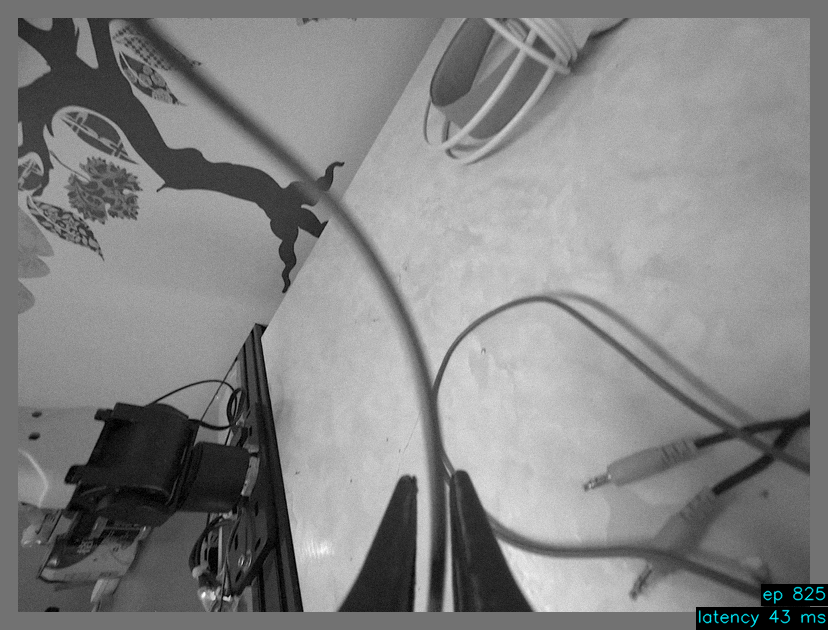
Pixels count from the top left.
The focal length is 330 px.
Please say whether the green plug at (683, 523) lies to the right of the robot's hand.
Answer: yes
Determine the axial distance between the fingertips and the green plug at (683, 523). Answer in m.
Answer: About 0.013 metres, forward only.
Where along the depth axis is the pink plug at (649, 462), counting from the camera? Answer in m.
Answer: 0.138 metres or so.
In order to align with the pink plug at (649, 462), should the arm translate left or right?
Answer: Right, judging by the image.
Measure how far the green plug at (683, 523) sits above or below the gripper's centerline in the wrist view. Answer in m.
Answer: Move 0.039 metres down.
